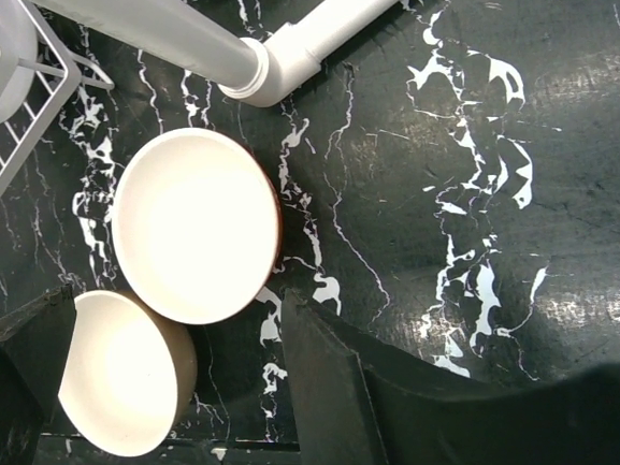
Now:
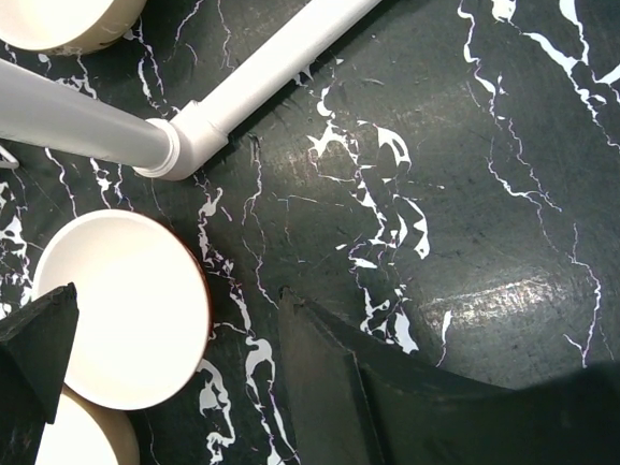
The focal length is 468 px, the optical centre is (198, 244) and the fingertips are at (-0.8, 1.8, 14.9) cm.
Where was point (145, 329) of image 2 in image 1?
[214, 252]
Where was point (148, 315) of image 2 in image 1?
[219, 239]
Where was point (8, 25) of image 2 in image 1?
out of view
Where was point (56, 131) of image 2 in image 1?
[150, 32]
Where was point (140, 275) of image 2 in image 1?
[216, 199]
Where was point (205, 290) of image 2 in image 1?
[278, 222]
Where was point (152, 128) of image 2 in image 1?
[243, 46]
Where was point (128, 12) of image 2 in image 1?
out of view
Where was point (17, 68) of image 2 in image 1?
out of view
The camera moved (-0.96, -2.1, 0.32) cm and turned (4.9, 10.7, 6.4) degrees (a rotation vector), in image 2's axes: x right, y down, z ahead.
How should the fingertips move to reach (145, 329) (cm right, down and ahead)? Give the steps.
In image 1: (214, 252)
Lens distortion: small
Corrected for the turn = (214, 252) rotated by (-4.9, -10.7, -6.4) degrees = (129, 296)
Disparity in y = 296 - 329 = -33 px
Pixels from centre = 296 - 244 = 52 px
Depth = (focal length * move down - pixels from centre * move ahead) / disparity = (468 * (-2.1) - 52 * 0.32) / (-33) = (-982.8 - 16.64) / (-33) = -999.44 / (-33) = 30.3 cm
Right of the camera = (x - centre x) * depth / focal length = (145 - 198) * 30.3 / 468 = -3.4 cm
Down from the camera = (y - centre y) * depth / focal length = (329 - 244) * 30.3 / 468 = 5.5 cm
From the fingertips = (right, down, depth) - fingertips = (-3.4, 5.5, 30.3) - (-0.8, 1.8, 14.9) = (-2.6, 3.7, 15.4) cm
If I closed now, would that point be between the fingertips? no
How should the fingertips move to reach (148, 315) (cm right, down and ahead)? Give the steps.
In image 1: (219, 239)
Lens distortion: small
Corrected for the turn = (219, 239) rotated by (-4.9, -10.7, -6.4) degrees = (133, 282)
Disparity in y = 282 - 315 = -33 px
Pixels from centre = 282 - 244 = 38 px
Depth = (focal length * move down - pixels from centre * move ahead) / disparity = (468 * (-2.1) - 38 * 0.32) / (-33) = (-982.8 - 12.16) / (-33) = -994.96 / (-33) = 30.2 cm
Right of the camera = (x - centre x) * depth / focal length = (148 - 198) * 30.2 / 468 = -3.2 cm
Down from the camera = (y - centre y) * depth / focal length = (315 - 244) * 30.2 / 468 = 4.6 cm
From the fingertips = (right, down, depth) - fingertips = (-3.2, 4.6, 30.2) - (-0.8, 1.8, 14.9) = (-2.4, 2.8, 15.3) cm
If I closed now, would that point be between the fingertips? no
